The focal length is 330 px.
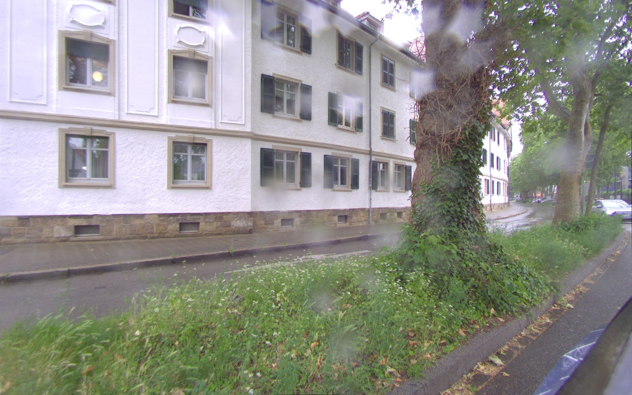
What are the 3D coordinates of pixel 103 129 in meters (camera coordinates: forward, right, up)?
(10.80, -6.89, 2.05)

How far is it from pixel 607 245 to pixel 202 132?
12.7 meters

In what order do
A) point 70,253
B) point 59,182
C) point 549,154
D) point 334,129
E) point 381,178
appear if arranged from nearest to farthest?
point 70,253
point 59,182
point 334,129
point 381,178
point 549,154

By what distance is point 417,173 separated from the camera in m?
5.06

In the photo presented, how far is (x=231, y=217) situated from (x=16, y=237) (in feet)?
21.0

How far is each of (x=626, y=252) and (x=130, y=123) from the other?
15132 mm

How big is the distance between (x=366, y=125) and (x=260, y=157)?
6.86 m

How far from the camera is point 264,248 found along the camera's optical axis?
32.3ft

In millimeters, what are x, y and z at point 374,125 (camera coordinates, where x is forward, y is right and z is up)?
(18055, 3454, 3601)

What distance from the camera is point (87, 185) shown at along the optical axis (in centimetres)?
1059

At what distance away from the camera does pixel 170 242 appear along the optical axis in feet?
33.8

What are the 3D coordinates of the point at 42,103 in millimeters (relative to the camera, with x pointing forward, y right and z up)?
(10154, -8350, 2699)

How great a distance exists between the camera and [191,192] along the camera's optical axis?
1194 centimetres

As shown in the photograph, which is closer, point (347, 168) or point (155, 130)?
point (155, 130)

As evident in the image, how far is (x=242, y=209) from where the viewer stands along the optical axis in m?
12.7

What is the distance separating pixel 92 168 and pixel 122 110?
2186mm

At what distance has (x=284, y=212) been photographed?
1394cm

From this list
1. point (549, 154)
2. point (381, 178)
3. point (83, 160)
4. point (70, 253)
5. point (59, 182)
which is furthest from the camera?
point (549, 154)

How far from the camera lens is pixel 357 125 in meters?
16.9

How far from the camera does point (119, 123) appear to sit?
10936 millimetres

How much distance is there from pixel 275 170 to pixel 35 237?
824 cm

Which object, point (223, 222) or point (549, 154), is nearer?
point (223, 222)

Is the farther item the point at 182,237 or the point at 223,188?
the point at 223,188
